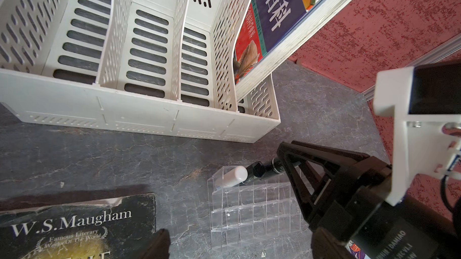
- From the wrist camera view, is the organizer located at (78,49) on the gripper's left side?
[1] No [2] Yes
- 2
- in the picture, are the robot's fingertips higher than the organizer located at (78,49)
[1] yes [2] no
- 2
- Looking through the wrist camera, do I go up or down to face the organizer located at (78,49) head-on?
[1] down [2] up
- 2
